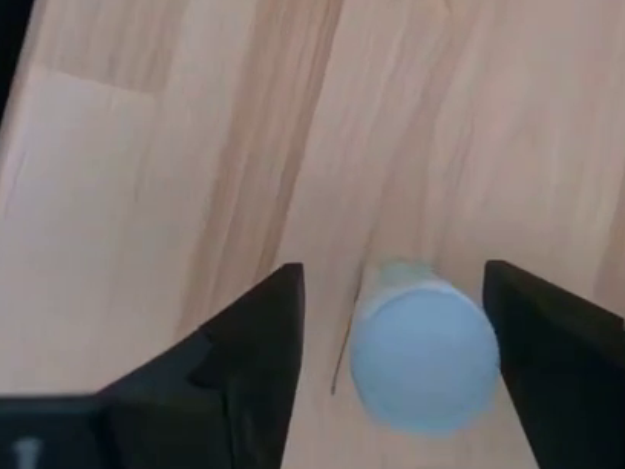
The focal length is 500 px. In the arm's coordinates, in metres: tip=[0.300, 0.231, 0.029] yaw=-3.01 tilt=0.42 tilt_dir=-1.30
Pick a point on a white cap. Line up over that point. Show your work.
White cap: pixel (423, 351)
Going straight down, the gripper lands at: (397, 288)
Gap right in the image: about 0.004 m
Gap up in the image: about -0.009 m
Image right, in the arm's axes = (cos(yaw), sin(yaw)) = (cos(-3.01), sin(-3.01)) = (-0.991, -0.131)
Image up, in the arm's axes = (-sin(yaw), cos(yaw)) = (0.131, -0.991)
Move = gap right * image right + gap up * image up = 0.004 * (-0.991, -0.131) + (-0.009) * (0.131, -0.991) = (-0.005, 0.008) m
Goal = tip + move = (0.300, 0.231) + (-0.005, 0.008) = (0.295, 0.239) m
Length of the move = sqrt((-0.005)^2 + 0.008^2) = 0.009 m
Lined up to begin with (within 0.02 m)? 0.009 < 0.02, so yes
